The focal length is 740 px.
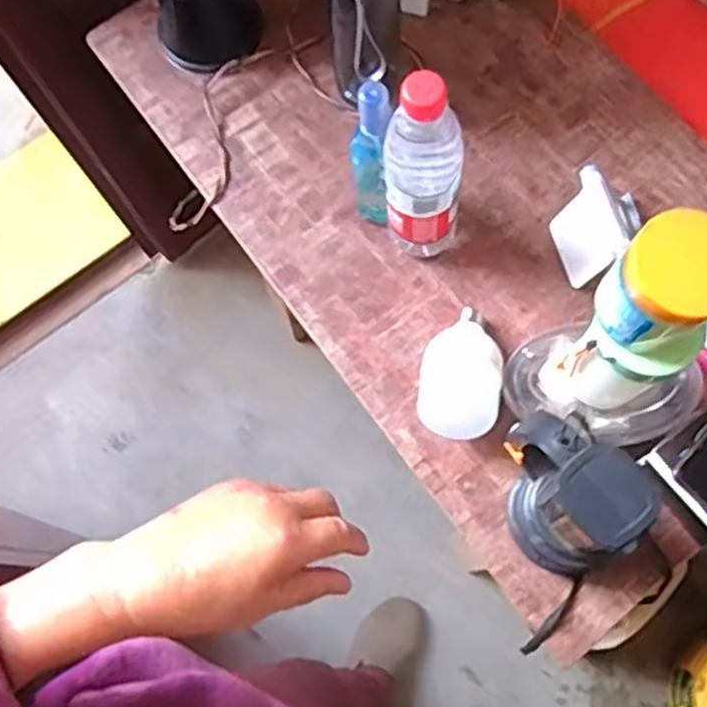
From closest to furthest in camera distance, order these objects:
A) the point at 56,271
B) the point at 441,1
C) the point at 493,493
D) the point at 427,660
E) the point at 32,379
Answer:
the point at 493,493
the point at 441,1
the point at 427,660
the point at 32,379
the point at 56,271

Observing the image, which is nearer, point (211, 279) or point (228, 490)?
point (228, 490)

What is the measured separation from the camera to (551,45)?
75.9 cm

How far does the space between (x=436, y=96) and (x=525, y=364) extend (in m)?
0.25

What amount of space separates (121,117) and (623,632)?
1.00 m

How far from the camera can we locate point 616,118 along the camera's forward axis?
2.403ft

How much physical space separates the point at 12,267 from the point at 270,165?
1.17 metres

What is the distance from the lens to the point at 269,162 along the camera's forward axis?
29.16 inches

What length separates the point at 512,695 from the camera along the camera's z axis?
1.20 m

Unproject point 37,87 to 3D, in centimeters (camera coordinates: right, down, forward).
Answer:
(-39.7, -33.7, 96.2)

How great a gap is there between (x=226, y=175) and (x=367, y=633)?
2.617 feet

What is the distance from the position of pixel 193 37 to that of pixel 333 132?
18.5 cm

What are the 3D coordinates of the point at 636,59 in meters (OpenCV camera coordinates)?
(0.337, -0.350, 0.849)

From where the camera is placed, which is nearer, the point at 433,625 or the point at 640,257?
the point at 640,257

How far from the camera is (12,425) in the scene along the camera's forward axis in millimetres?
1376

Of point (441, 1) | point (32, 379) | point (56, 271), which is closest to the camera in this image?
point (441, 1)

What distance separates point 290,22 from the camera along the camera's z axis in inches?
30.35

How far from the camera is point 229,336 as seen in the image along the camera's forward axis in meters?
1.40

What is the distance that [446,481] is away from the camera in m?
0.65

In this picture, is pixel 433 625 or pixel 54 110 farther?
pixel 433 625

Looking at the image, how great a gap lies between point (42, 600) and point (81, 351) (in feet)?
3.62

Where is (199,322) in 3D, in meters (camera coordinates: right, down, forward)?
(-0.286, -0.059, 1.411)

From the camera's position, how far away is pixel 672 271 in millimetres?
405
